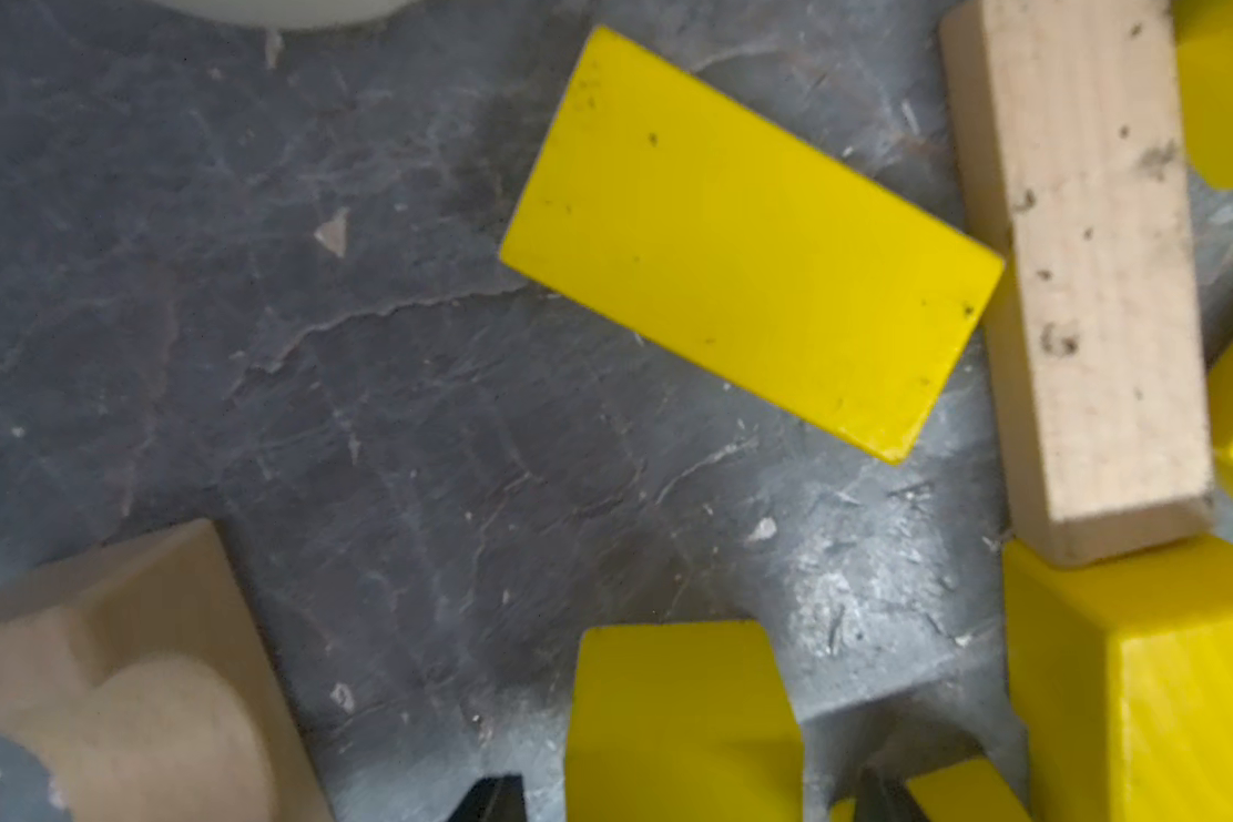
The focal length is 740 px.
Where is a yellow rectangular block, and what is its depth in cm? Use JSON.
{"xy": [690, 221], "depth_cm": 9.4}
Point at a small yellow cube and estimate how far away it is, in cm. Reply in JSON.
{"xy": [683, 724], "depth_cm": 9.0}
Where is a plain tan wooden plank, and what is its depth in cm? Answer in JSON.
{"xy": [1060, 50], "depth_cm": 9.4}
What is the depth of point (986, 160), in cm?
10.1
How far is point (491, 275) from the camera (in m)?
0.107
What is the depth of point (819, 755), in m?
0.124
